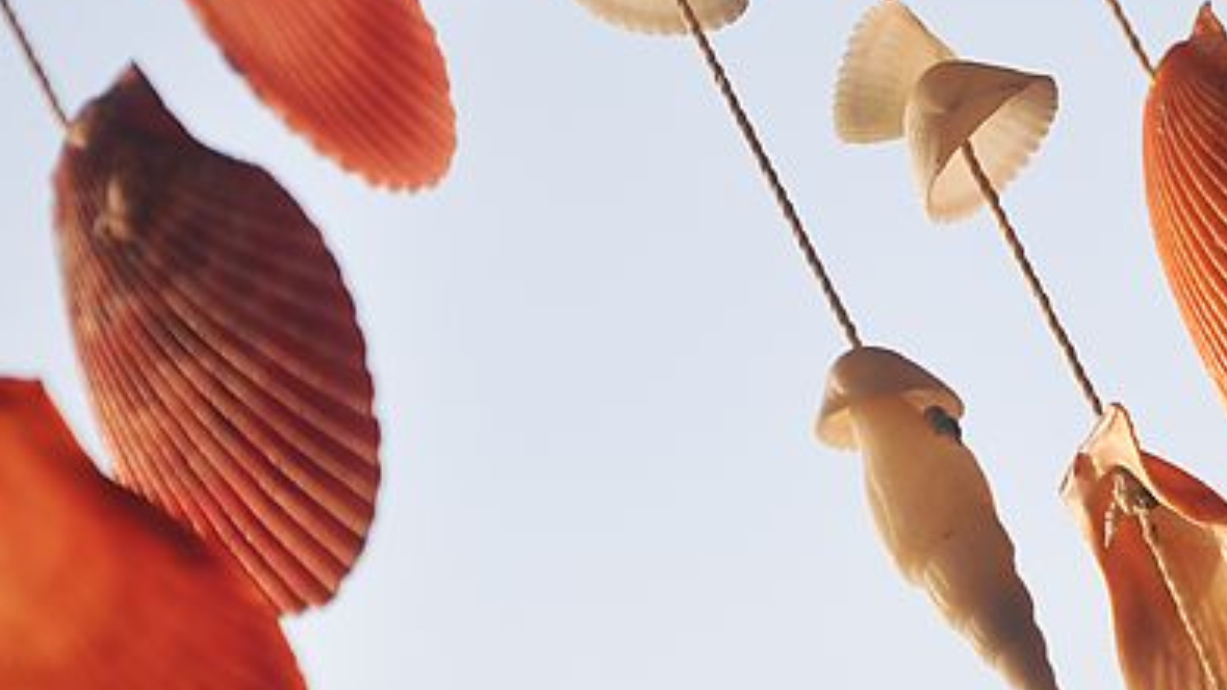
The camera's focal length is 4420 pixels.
How much does the orange seashell @ <220, 345> measure along its longest side?
Answer: Roughly 0.043 meters
Checking: how far is the orange seashell @ <220, 345> from my camera right now?
Answer: Roughly 0.344 meters
